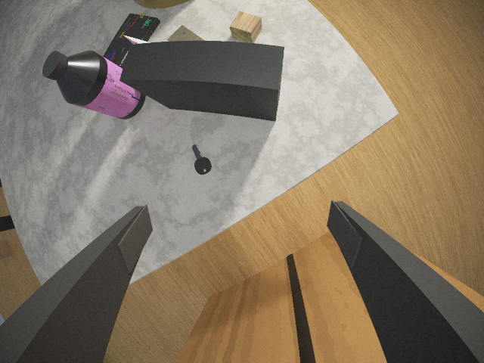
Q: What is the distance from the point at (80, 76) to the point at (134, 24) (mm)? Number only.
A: 182
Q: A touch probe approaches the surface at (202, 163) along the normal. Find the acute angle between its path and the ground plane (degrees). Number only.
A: 90
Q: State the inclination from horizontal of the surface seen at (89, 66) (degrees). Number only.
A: 56
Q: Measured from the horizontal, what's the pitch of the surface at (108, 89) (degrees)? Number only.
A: 90
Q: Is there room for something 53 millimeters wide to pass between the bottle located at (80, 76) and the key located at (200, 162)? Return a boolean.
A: True
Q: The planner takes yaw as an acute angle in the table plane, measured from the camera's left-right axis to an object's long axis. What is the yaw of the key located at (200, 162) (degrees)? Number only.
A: 66
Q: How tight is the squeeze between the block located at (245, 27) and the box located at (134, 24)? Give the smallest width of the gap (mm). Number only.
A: 136
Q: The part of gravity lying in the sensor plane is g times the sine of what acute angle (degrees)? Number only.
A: 8
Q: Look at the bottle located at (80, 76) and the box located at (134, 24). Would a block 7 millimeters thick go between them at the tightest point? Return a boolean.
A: True
